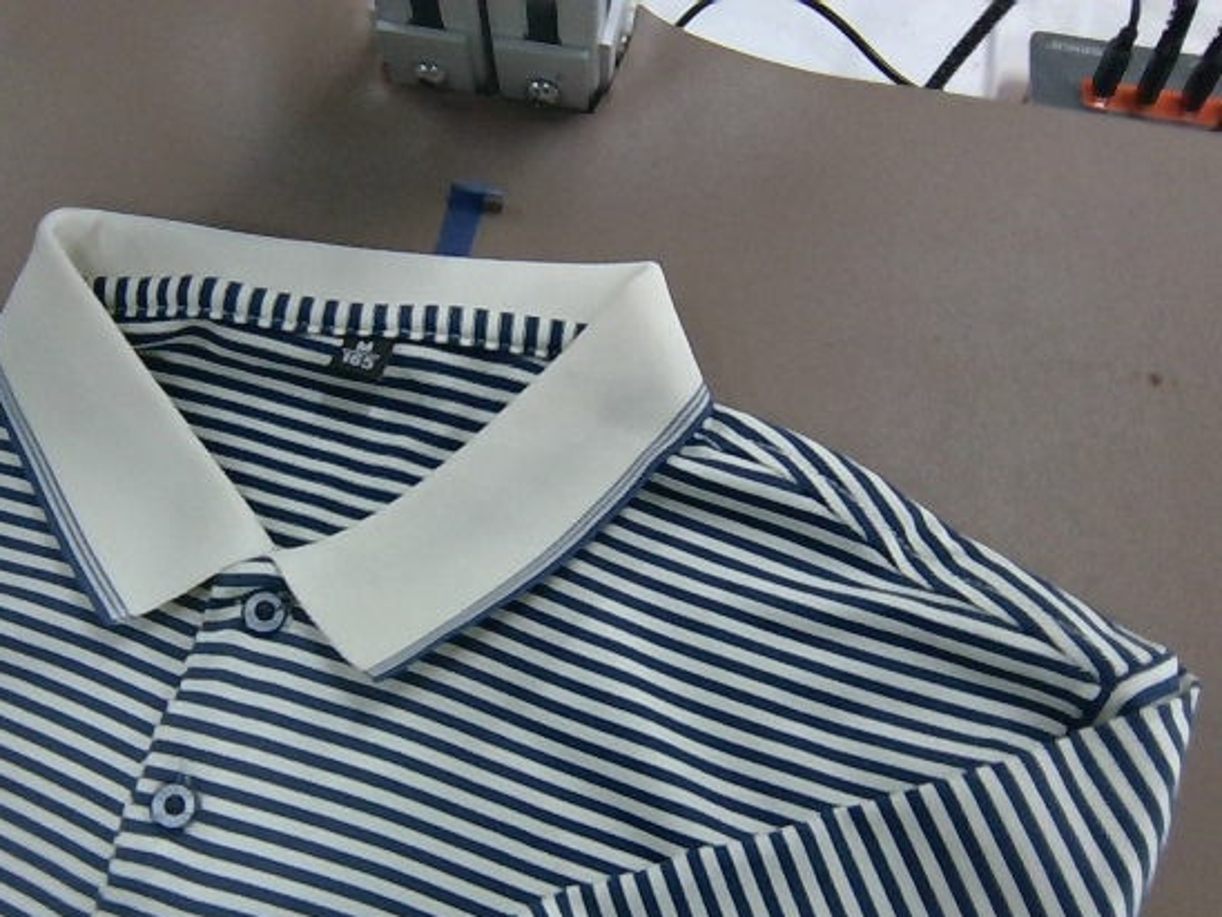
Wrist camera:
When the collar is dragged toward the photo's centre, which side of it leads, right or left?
Right.
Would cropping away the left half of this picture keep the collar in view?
No.
